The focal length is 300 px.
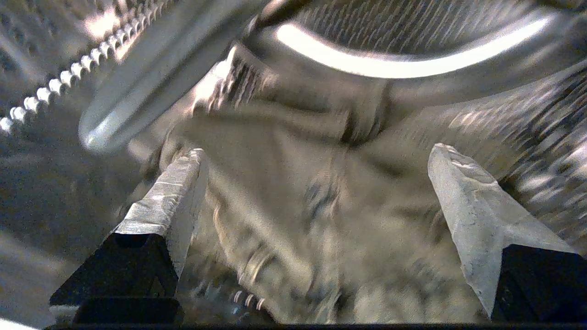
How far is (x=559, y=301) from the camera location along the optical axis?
5.8 cm

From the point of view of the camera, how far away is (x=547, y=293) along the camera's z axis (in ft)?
0.195

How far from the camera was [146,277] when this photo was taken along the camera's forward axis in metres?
0.070

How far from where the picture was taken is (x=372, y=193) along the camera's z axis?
26.0 centimetres

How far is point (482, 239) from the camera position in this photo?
0.266 feet

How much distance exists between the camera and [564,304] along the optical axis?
0.058 meters

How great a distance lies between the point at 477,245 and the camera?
84 millimetres
